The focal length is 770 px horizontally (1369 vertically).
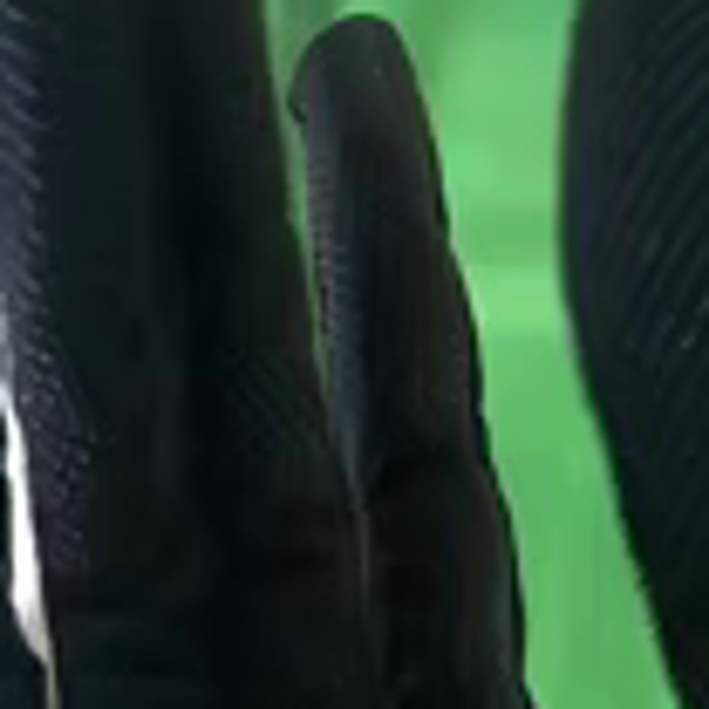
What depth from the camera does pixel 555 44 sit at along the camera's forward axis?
115.9cm

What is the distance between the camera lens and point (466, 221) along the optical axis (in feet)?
3.989

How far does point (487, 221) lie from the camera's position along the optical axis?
1.209 meters

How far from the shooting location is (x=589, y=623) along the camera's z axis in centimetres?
126.0

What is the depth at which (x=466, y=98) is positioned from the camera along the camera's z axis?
3.902 ft

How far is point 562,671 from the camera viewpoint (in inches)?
50.40

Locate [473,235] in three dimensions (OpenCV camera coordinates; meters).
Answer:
(0.174, -0.099, 1.215)

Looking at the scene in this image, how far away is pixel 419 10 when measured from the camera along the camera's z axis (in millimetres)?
1182

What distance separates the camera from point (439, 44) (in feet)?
3.883

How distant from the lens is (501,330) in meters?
1.227
